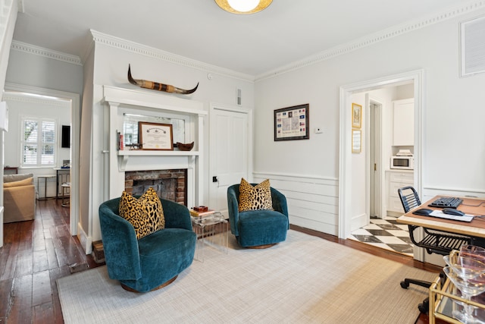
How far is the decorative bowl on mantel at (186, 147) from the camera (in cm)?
385.0
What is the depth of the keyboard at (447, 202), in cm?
220.1
